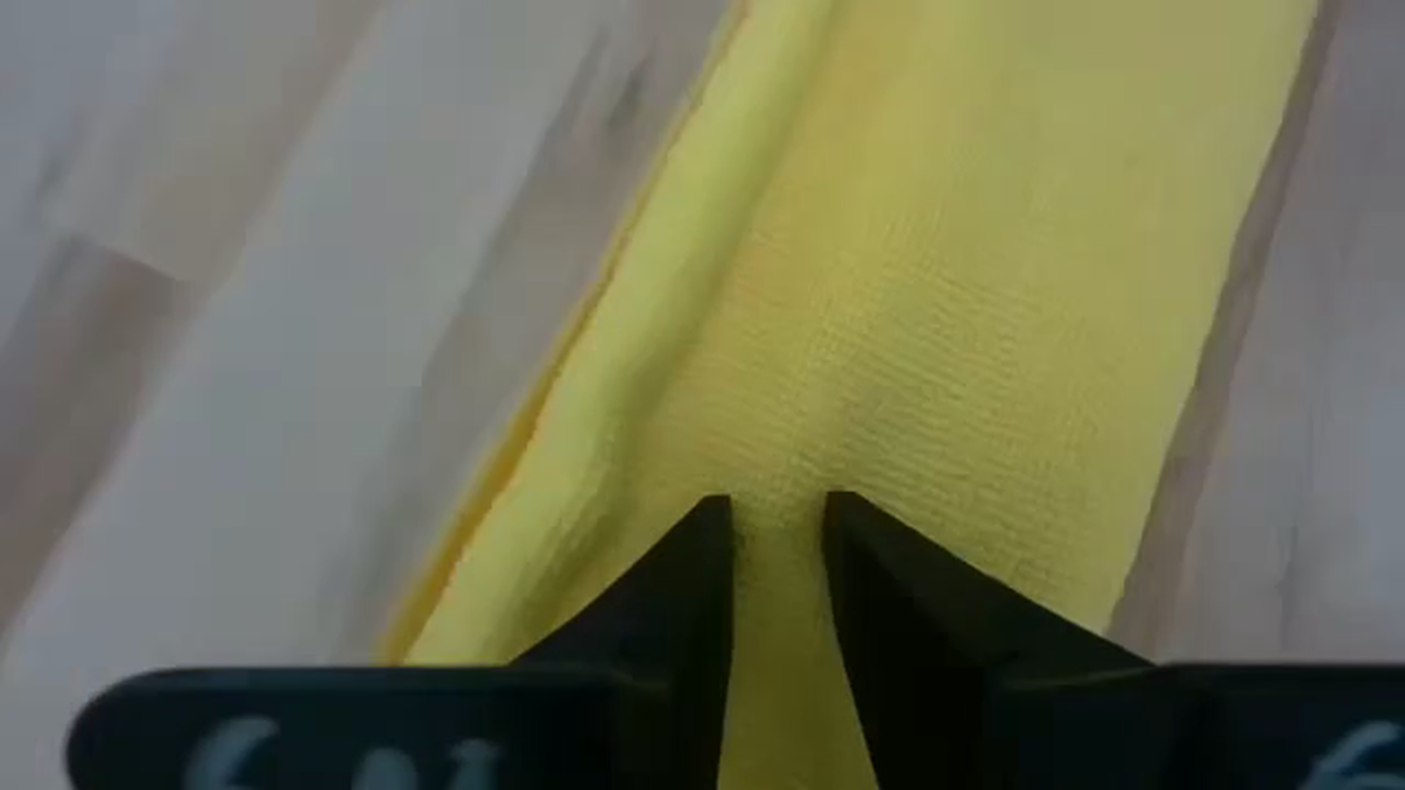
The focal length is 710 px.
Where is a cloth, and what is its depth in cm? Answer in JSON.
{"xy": [894, 321], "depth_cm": 11.7}
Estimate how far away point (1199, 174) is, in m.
0.127
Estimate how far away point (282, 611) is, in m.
0.118
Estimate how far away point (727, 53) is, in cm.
12.8
